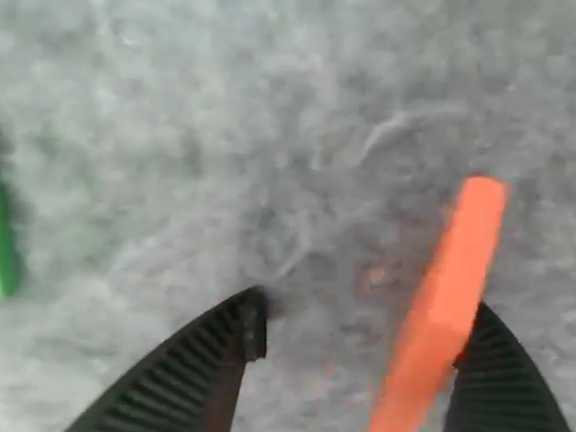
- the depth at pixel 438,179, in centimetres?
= 10.6
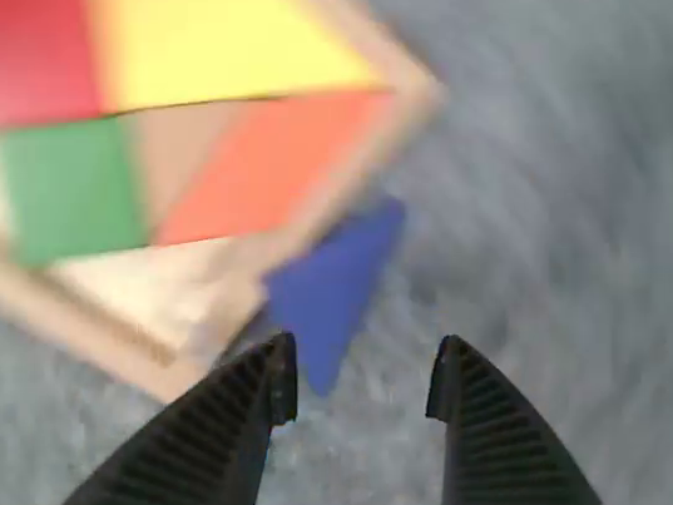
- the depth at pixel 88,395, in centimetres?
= 17.9
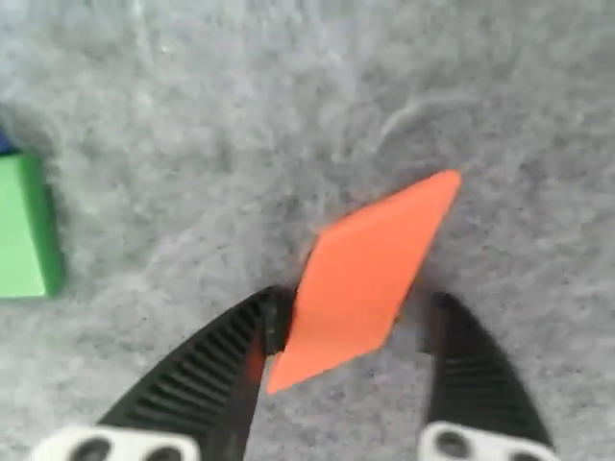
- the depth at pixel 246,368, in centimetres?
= 9.5
